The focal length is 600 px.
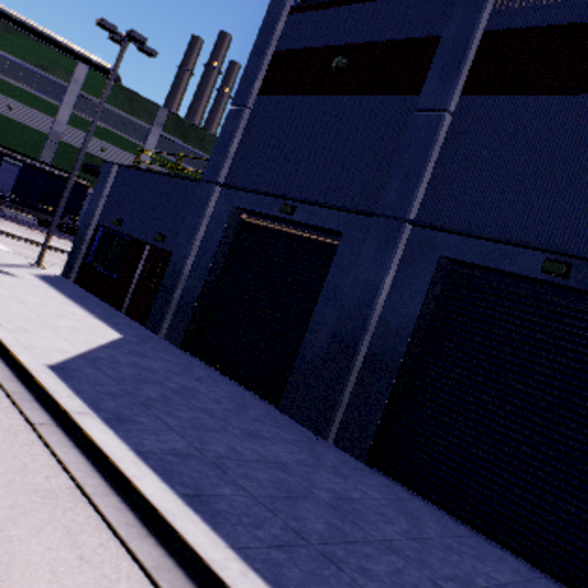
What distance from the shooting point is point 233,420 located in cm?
1171

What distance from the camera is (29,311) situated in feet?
51.6

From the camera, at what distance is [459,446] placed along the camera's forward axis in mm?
10697

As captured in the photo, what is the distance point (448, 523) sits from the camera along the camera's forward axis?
9599 mm

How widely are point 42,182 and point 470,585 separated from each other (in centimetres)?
5185

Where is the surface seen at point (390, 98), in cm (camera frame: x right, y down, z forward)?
(238, -471, 1417)

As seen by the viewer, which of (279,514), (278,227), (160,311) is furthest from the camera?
(160,311)

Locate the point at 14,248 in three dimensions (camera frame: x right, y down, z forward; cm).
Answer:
(-1381, -236, 3297)

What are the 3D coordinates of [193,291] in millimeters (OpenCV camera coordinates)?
(-2799, -98, 18360)

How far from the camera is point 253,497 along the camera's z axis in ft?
26.5

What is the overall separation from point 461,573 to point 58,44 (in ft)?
194

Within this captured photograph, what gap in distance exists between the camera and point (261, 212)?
16.9m

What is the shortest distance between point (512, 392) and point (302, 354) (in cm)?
532

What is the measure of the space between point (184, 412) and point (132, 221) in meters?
13.2

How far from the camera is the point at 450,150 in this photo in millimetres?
12299

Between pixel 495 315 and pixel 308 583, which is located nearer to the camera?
pixel 308 583

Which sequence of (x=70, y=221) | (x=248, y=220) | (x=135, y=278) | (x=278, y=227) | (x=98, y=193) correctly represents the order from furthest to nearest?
1. (x=70, y=221)
2. (x=98, y=193)
3. (x=135, y=278)
4. (x=248, y=220)
5. (x=278, y=227)

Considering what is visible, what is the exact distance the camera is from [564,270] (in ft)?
31.2

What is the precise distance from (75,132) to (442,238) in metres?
53.0

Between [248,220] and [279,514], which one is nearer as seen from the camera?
[279,514]

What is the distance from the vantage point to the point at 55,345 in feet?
42.8

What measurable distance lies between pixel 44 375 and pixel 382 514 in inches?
233

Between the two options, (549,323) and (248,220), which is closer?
(549,323)
